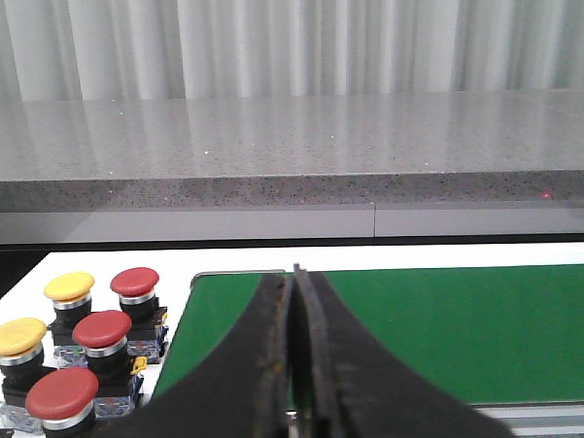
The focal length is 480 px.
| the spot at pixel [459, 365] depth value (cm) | 29.8 |
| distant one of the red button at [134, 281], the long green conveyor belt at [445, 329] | red button |
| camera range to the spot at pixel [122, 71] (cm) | 108.4 |
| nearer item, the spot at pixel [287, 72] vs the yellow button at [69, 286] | yellow button at [69, 286] |
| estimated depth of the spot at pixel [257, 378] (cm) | 7.2 |
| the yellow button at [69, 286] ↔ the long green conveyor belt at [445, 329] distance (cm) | 28.9 |
